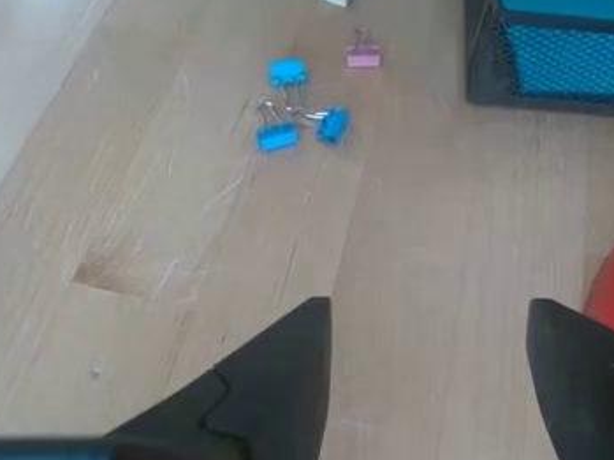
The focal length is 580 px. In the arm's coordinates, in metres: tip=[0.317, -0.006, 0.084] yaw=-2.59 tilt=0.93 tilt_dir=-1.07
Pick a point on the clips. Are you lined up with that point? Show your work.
Clips: at (280, 138)
Going straight down, the gripper lands at: (374, 451)
Gap right in the picture ≈ -0.040 m
Gap up in the picture ≈ 0.123 m
Picture right, in the arm's axes = (cos(yaw), sin(yaw)) = (cos(-2.59), sin(-2.59)) = (-0.852, -0.524)
Picture up, in the arm's axes = (-sin(yaw), cos(yaw)) = (0.524, -0.852)
Move = gap right × picture right + gap up × picture up = -0.040 × (-0.852, -0.524) + 0.123 × (0.524, -0.852) = (0.099, -0.084) m
Target = tip + move = (0.317, -0.006) + (0.099, -0.084) = (0.416, -0.090) m
Length of the move = √(0.099² + (-0.084)²) = 0.130 m
Lined up (within 0.02 m)? 0.130 ≥ 0.02, so no
